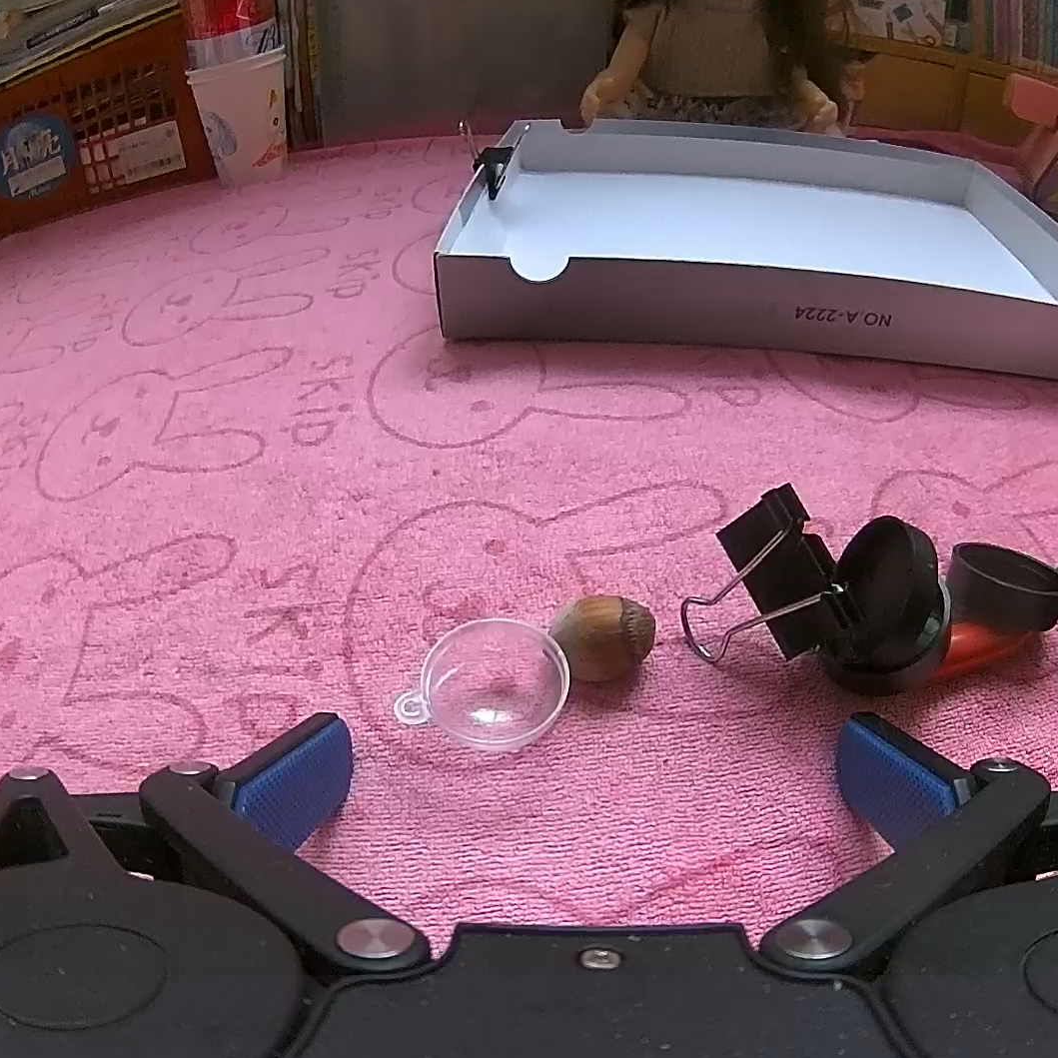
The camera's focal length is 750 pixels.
If you slide a card upward over the picture from the bottom, which of the acorn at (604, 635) or the paper cup disappears later? -> the paper cup
Were this image turned on its side counterclockwise, would the acorn be shown below or above the paper cup? -> above
Which side edge of the image is the paper cup not close to, left or right? -> right
When the orange basket at (105, 126) is dragged toward the photo's centre, which side of it trails, right or left? -> left
Suppose the image is mirrored across its horizontal midline. Is the orange basket at (105, 126) then right or left of centre? -> left
